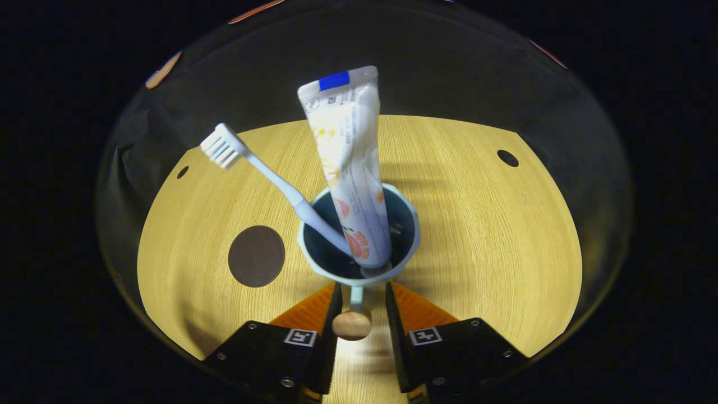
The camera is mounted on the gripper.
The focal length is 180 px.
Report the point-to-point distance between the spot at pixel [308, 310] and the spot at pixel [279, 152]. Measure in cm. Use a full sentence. The distance from the spot at pixel [308, 310] to the spot at pixel [279, 152] is 28.9 centimetres.
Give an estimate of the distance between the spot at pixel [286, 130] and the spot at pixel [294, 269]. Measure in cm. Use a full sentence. The spot at pixel [294, 269] lies at a distance from the spot at pixel [286, 130] of about 30.8 centimetres.
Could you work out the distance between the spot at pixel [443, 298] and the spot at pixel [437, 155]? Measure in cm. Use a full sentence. The spot at pixel [443, 298] and the spot at pixel [437, 155] are 22.8 centimetres apart.
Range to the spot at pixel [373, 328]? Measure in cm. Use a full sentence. The camera sees the spot at pixel [373, 328] at a depth of 14.2 centimetres.
